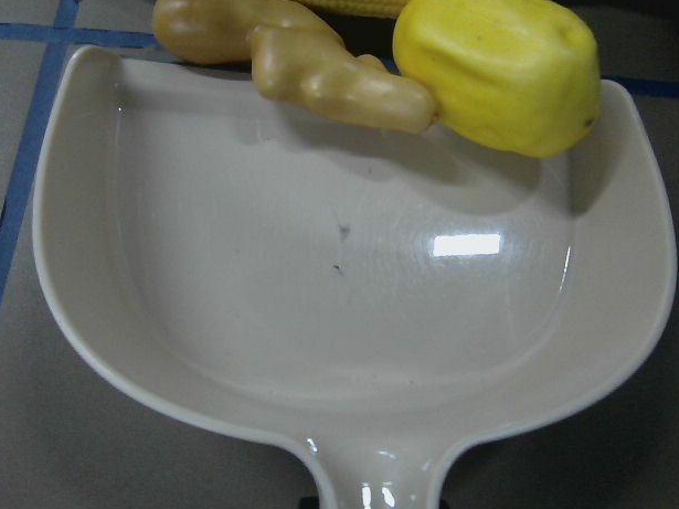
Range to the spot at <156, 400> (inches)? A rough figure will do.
6 in or so.

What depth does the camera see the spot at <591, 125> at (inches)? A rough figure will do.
7 in.

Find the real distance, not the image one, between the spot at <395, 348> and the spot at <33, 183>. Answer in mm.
Approximately 171 mm.

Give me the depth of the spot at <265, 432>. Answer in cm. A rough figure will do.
Roughly 16 cm.

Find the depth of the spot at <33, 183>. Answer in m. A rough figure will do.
The depth is 0.22 m.

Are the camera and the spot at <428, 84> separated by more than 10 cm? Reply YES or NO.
YES.

